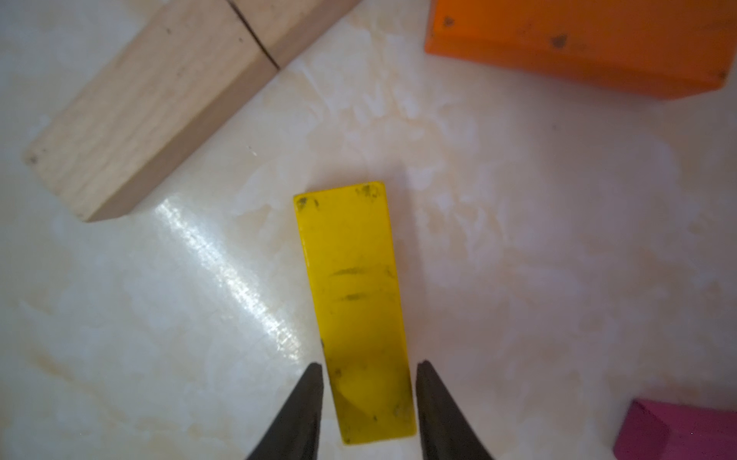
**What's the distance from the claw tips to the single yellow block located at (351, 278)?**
The single yellow block located at (351, 278) is 3.9 centimetres away.

